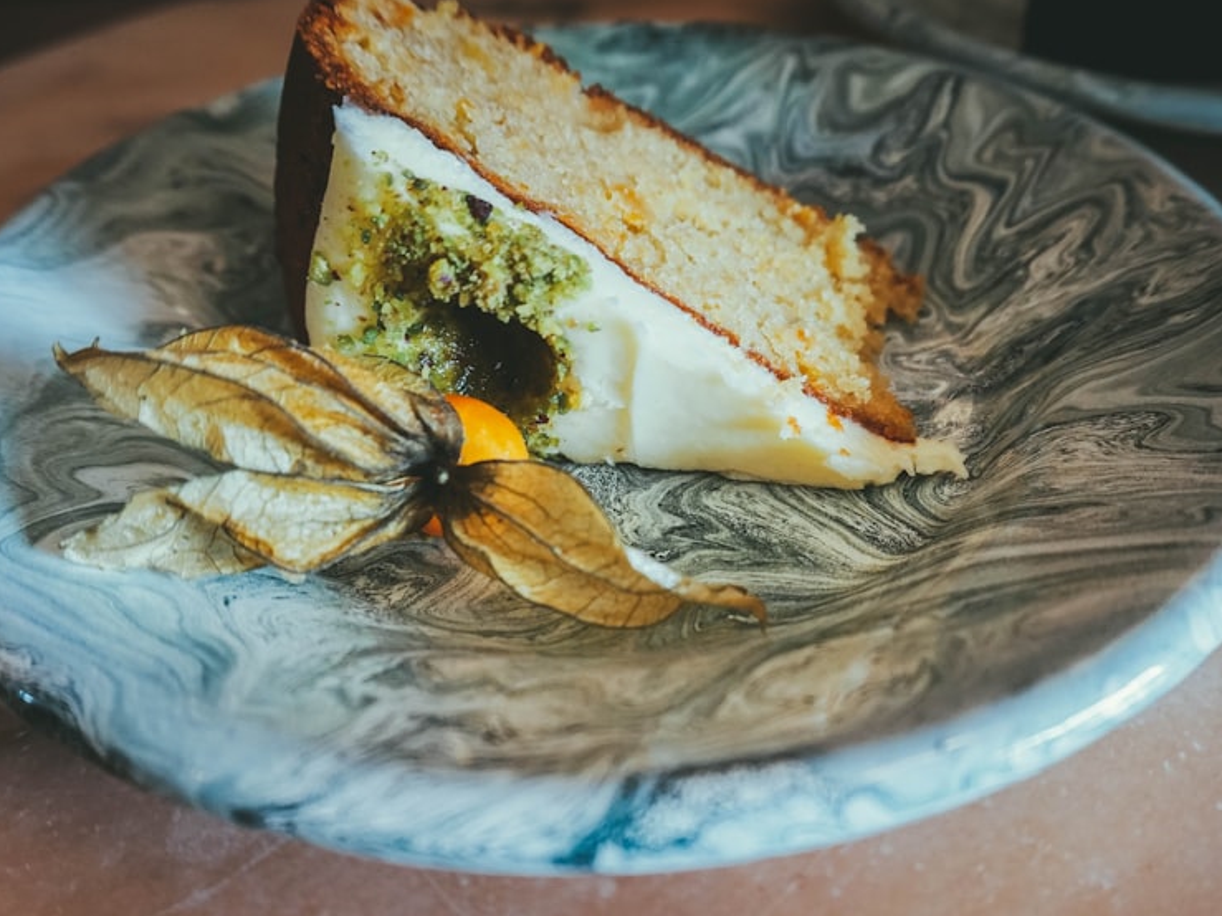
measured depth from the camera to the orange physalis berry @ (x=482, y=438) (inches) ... 9.7
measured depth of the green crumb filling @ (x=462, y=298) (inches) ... 9.9
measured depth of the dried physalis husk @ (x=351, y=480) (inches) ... 8.9
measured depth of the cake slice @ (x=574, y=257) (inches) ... 9.9
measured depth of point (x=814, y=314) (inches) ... 11.1
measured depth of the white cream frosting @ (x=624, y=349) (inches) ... 10.0
